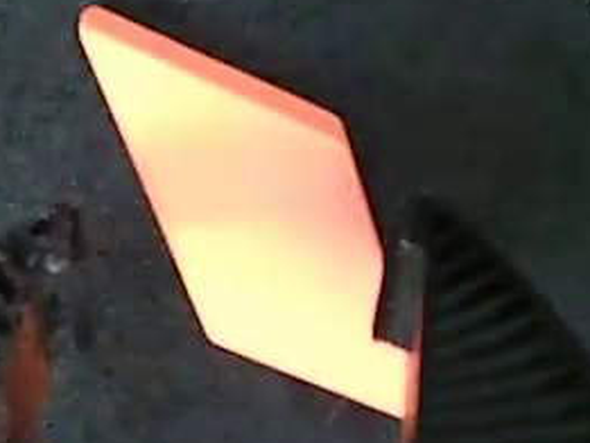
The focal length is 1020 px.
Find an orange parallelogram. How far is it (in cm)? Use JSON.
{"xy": [243, 163], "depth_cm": 13.2}
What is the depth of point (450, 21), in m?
0.127
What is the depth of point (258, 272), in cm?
14.1
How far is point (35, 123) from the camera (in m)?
0.135
